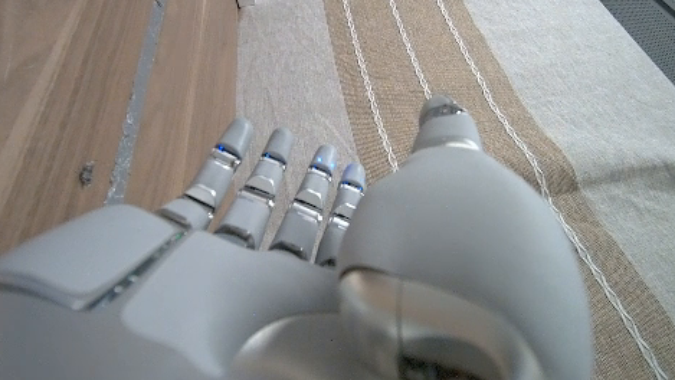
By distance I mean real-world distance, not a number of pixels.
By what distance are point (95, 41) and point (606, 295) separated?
0.62m

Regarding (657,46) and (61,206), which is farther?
(657,46)

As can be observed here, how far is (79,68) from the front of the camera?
0.22 m

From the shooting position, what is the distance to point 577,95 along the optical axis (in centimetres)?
58.9

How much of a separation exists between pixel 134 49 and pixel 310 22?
51.6cm

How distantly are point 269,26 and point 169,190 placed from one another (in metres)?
0.54

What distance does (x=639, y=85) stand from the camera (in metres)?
0.59

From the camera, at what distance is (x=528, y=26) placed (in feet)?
2.22

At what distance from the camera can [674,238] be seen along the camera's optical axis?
469mm

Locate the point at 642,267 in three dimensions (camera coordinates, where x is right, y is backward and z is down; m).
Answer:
(0.418, -0.453, 0.097)

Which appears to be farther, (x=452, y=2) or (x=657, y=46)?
(x=657, y=46)

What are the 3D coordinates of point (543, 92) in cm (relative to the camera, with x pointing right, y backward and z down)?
(38.2, -59.6, -16.8)

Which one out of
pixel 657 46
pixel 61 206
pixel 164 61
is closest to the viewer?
pixel 61 206

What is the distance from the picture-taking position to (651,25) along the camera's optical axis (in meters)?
1.22

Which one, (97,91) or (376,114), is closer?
(97,91)

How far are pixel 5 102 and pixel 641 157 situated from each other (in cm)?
73.1

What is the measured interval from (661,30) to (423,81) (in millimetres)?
1227

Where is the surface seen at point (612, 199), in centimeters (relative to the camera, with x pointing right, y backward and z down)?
(41.9, -49.8, 1.2)

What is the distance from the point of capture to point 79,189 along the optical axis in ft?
0.67

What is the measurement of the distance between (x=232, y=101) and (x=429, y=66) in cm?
40.0

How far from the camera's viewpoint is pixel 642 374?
0.40 meters

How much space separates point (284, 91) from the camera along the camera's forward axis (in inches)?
25.21

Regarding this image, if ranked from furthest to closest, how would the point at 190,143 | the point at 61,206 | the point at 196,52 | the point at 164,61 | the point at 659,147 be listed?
the point at 659,147
the point at 196,52
the point at 190,143
the point at 164,61
the point at 61,206
